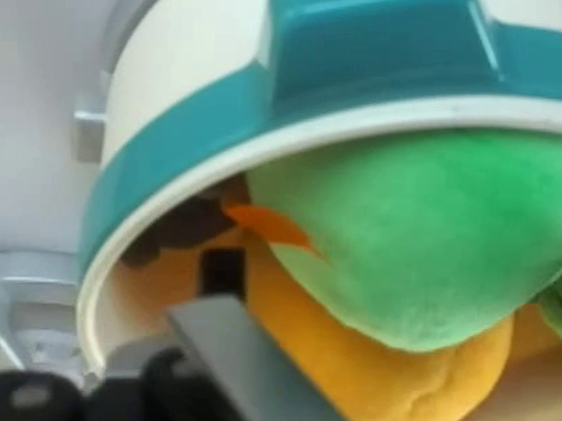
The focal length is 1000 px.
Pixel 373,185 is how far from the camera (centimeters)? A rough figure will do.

Depth: 16 cm.

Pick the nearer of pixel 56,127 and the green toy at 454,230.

The green toy at 454,230 is the nearer one.

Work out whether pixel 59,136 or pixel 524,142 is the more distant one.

My answer is pixel 59,136.

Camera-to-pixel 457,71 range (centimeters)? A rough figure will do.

15 cm.

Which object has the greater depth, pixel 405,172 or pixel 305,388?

pixel 405,172

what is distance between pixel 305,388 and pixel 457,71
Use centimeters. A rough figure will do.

My estimate is 6 cm.

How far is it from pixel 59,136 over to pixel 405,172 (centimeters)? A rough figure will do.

Best guess: 14 cm.

